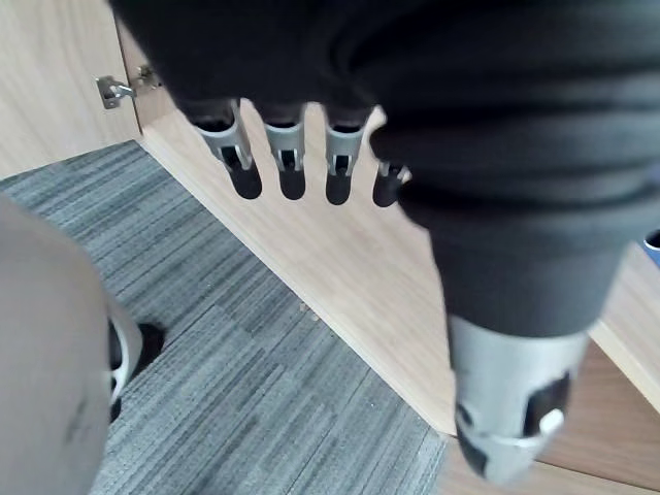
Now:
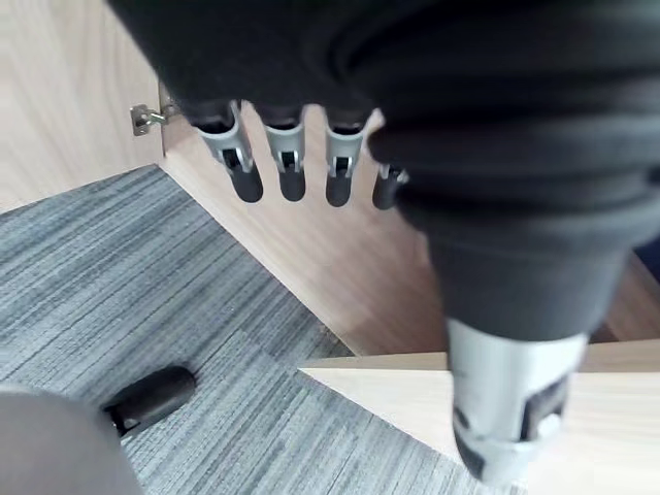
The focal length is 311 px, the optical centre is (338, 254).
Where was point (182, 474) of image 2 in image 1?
[151, 443]
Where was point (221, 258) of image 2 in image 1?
[199, 235]
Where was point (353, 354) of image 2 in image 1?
[334, 333]
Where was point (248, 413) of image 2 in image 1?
[221, 386]
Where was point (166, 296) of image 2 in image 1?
[142, 270]
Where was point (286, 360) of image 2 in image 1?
[263, 337]
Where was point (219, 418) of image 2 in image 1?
[191, 390]
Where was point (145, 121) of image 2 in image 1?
[115, 93]
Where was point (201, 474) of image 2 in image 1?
[171, 444]
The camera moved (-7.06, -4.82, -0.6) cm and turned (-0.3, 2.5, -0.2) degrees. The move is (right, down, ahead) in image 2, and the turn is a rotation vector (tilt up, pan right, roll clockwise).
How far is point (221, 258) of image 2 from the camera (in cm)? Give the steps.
Match in image 1: (199, 235)
Lens distortion: small
Corrected for the turn = (199, 235) rotated by (0.3, -2.5, 0.2) degrees = (182, 232)
Shift in x = 182 - 221 = -39 px
Pixels from centre = 182 - 338 = -156 px
Depth = (focal length × move right - pixels from centre × move ahead) / shift = (311 × (-7.06) - (-156) × (-0.6)) / (-39) = (-2195.66 - 93.6) / (-39) = -2289.26 / (-39) = 58.7 cm
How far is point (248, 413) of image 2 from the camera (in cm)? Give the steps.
Match in image 1: (221, 386)
Lens distortion: small
Corrected for the turn = (221, 386) rotated by (0.3, -2.5, 0.2) degrees = (205, 386)
Shift in x = 205 - 248 = -43 px
Pixels from centre = 205 - 338 = -133 px
Depth = (focal length × move right - pixels from centre × move ahead) / shift = (311 × (-7.06) - (-133) × (-0.6)) / (-43) = (-2195.66 - 79.8) / (-43) = -2275.46 / (-43) = 52.9 cm
